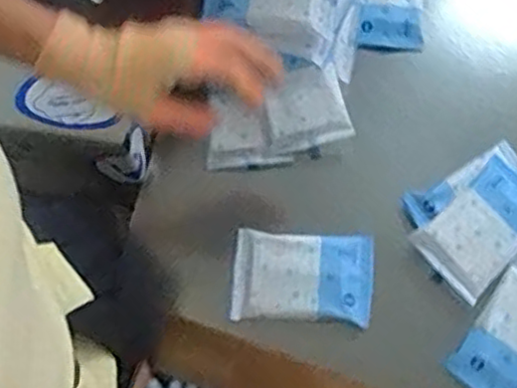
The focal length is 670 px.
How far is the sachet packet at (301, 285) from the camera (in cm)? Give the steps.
Edge pixels: (232, 274), (374, 283)
Real span: about 13.7 cm
Span in the image = sqrt((374 - 232)^2 + (283 - 274)^2) = 142 px
Distance = focal length * real span / span in the image = 670 * 13.7 / 142 = 64.6 cm
